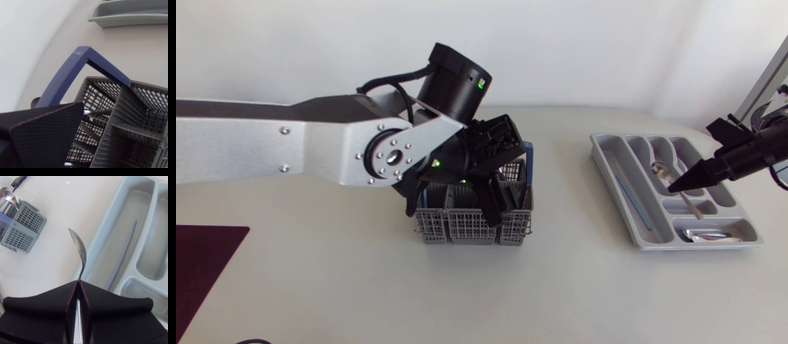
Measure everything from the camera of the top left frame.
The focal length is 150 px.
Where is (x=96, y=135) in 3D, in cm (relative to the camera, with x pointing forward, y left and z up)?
(24.7, -1.7, -8.7)

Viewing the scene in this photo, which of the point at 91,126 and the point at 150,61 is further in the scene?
the point at 150,61

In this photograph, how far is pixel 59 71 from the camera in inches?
5.33

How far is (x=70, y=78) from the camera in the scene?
128 mm

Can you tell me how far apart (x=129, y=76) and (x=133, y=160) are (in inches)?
7.47

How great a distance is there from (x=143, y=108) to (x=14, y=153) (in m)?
0.228

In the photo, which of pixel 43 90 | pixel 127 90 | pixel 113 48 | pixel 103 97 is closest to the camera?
pixel 127 90

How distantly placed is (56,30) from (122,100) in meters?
0.629

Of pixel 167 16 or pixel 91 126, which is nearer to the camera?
pixel 91 126

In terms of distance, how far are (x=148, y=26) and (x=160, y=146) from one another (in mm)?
344

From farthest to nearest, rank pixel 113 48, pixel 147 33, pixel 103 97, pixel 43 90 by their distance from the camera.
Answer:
1. pixel 43 90
2. pixel 113 48
3. pixel 147 33
4. pixel 103 97

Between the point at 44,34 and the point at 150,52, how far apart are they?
522 millimetres

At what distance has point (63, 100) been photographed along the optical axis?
1.473 feet

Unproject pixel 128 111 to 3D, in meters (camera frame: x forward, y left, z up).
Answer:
(0.213, -0.063, -0.040)

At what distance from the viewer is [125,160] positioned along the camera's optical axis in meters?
0.227

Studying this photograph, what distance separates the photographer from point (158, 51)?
32.0 centimetres

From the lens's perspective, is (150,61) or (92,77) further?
(150,61)

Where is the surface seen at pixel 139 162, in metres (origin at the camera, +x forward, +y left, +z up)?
(0.232, -0.087, -0.141)

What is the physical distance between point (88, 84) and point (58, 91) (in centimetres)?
13.1

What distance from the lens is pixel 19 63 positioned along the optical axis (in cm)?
62.8

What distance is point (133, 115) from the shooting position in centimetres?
22.4

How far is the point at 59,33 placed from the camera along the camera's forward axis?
69.2 centimetres

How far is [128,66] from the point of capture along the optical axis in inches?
14.04
